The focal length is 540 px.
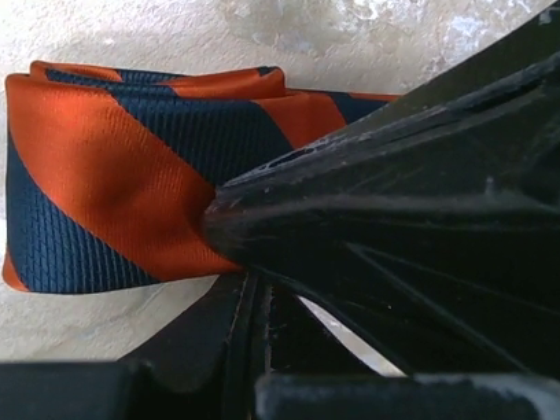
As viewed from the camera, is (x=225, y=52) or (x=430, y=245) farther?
(x=225, y=52)

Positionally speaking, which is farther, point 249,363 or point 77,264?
point 77,264

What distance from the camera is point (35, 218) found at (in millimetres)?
104

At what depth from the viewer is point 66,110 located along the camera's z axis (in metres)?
0.097

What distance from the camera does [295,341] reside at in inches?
3.44

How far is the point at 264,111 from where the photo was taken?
107 mm

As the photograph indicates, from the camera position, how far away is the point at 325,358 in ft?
0.261

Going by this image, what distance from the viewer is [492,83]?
2.69 inches

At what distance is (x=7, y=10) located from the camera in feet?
0.405

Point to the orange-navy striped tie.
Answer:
(105,187)

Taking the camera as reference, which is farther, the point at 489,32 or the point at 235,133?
the point at 489,32

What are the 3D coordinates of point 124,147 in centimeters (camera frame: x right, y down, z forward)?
(-2.9, -1.2, 10.0)

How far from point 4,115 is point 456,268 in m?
0.110

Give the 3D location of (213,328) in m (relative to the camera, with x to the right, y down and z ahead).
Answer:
(-0.011, 0.020, 0.093)

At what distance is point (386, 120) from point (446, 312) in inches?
1.22

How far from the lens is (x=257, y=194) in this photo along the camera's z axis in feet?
0.324
